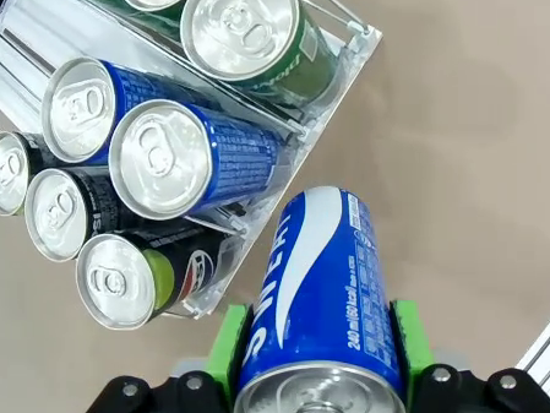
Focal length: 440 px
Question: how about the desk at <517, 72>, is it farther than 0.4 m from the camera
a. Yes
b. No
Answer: b

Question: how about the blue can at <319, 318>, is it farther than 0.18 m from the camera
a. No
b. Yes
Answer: a

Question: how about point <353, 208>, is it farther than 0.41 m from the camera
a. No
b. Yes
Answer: a

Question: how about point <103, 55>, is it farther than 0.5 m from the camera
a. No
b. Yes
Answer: a

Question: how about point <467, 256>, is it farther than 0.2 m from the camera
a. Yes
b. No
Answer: a

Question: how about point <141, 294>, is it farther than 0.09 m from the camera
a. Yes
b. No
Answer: a

